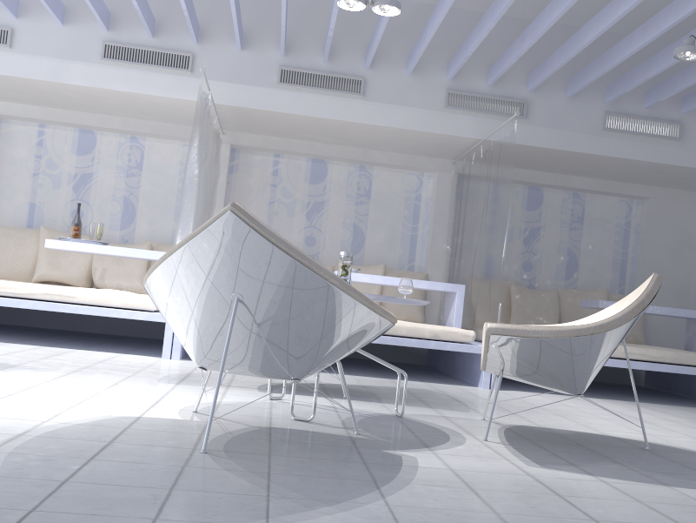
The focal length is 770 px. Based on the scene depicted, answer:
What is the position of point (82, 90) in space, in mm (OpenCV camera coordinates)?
(-2149, -1388, 6373)

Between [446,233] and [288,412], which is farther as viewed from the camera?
[446,233]

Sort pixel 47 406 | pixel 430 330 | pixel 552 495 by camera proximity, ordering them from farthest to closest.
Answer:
pixel 430 330, pixel 47 406, pixel 552 495

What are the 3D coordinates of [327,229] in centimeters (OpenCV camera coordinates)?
(-20, -31, 756)

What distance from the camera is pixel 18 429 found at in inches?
92.9

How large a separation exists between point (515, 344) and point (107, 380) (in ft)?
6.52

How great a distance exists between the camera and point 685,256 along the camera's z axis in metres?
7.69

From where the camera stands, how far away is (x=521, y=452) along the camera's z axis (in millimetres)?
2837

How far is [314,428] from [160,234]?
16.0ft

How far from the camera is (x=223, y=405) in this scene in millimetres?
3311

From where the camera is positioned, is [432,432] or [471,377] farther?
[471,377]

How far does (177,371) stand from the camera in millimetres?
4508

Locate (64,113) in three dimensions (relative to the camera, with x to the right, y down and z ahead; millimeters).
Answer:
(-2591, -1350, 7187)

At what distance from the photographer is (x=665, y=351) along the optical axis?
18.1 feet

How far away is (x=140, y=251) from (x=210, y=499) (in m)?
4.46

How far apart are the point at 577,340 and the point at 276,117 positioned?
4.20 metres

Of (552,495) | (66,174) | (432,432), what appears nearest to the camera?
(552,495)

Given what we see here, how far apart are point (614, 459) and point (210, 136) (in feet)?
13.5

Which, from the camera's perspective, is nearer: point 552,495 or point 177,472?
point 177,472

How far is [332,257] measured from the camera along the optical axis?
7.55 meters

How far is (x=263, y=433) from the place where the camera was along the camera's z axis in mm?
2702

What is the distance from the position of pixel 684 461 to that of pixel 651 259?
5007 millimetres

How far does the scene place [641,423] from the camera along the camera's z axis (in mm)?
3255
